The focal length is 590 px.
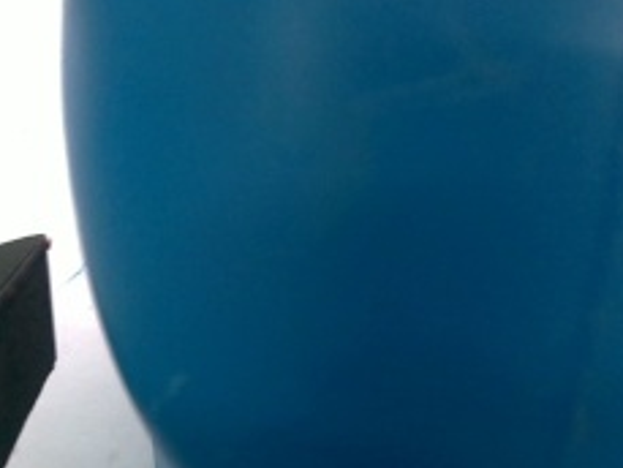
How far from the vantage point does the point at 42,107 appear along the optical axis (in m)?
0.241

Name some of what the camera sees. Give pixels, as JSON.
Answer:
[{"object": "blue wall", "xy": [428, 238]}]

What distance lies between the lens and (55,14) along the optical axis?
0.280 m

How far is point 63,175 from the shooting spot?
0.221m

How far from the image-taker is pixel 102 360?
180 mm

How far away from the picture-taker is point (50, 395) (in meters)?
0.170

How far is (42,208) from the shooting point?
21.0 centimetres

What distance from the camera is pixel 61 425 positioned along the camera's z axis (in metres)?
0.166
